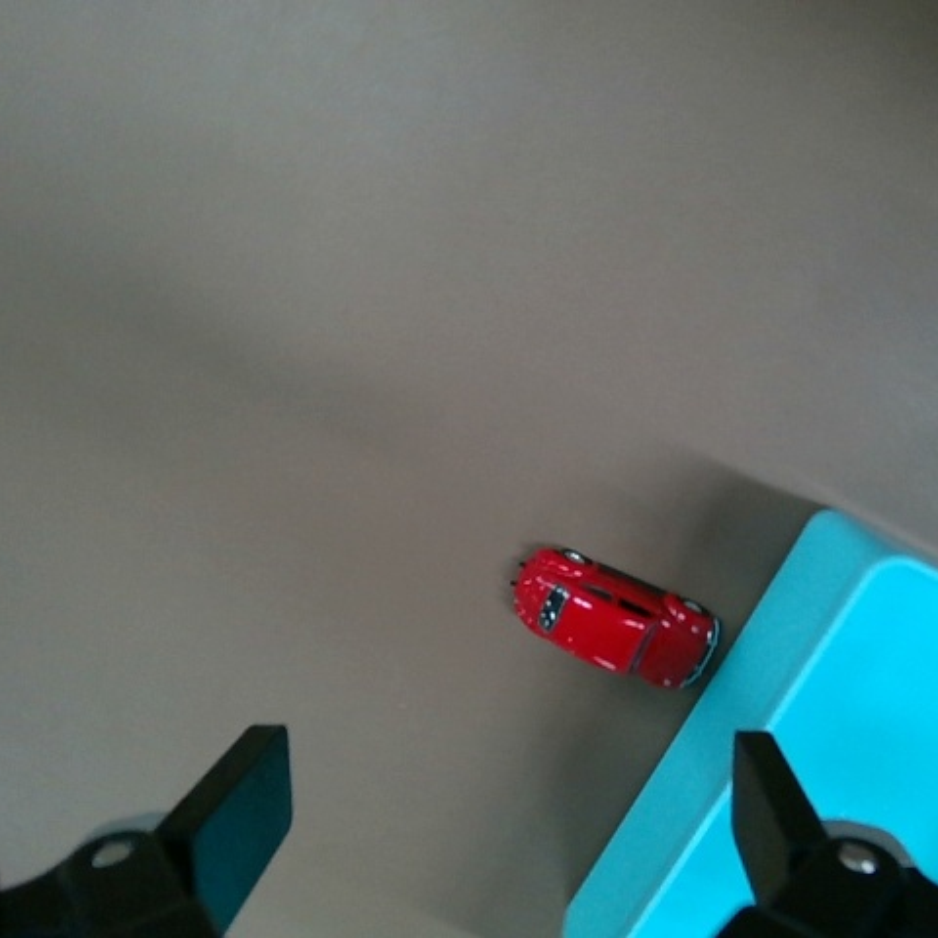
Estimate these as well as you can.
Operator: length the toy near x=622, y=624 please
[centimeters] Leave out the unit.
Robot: 10.3
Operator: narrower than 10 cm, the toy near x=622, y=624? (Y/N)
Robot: Y
